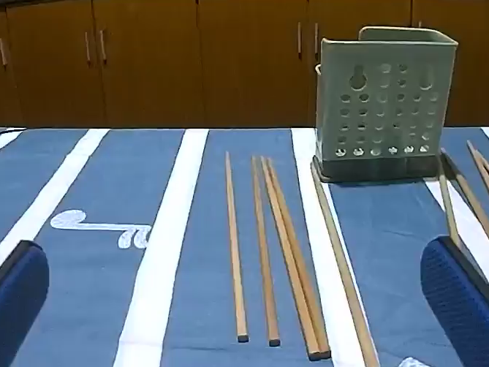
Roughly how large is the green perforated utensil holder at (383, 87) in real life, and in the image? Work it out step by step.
Real size ≈ 16.0 cm
Opposite edges: (383, 180), (388, 27)
Size in pixels = √((388 − 383)² + (180 − 27)²) = 153 px
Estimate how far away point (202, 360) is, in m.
0.25
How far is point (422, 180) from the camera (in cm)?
44.3
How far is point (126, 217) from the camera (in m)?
0.39
